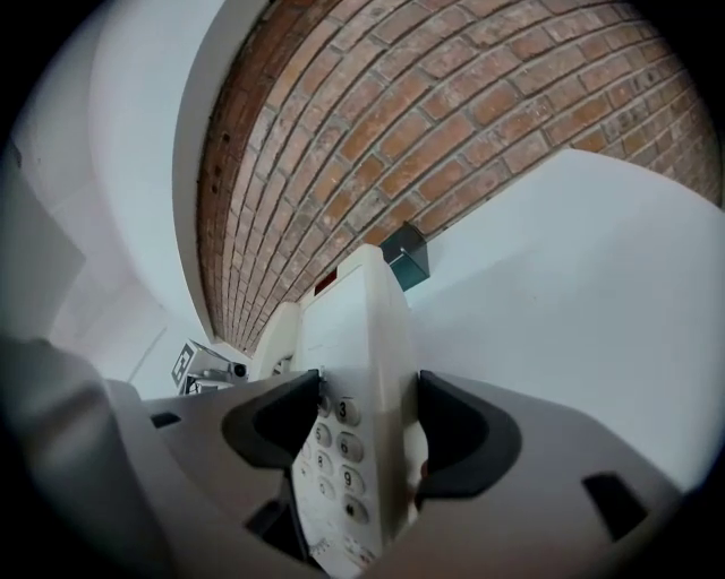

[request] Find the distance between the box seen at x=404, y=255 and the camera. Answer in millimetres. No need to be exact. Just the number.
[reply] 288
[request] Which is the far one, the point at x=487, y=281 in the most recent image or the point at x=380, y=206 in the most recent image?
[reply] point at x=380, y=206 in the most recent image
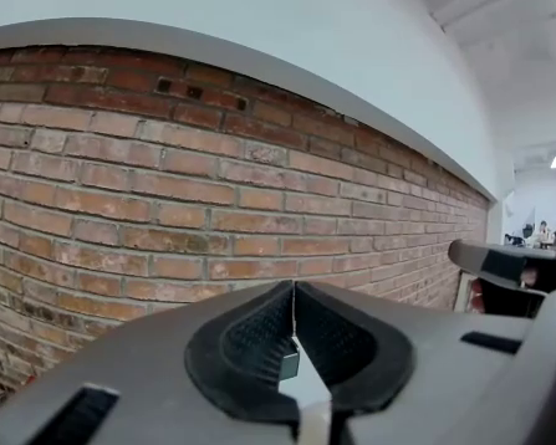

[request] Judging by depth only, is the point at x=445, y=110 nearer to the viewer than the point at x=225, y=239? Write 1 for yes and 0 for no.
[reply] 0
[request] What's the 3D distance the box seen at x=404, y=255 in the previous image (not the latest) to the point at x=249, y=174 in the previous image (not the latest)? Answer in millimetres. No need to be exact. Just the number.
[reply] 494
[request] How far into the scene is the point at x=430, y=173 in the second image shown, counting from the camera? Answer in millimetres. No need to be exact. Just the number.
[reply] 798
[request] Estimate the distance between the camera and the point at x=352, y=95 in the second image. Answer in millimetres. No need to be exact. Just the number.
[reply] 381
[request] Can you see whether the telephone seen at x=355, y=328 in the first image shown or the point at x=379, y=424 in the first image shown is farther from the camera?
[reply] telephone seen at x=355, y=328 in the first image shown
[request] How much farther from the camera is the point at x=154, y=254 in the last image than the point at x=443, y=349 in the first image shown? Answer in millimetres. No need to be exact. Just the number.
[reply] 175
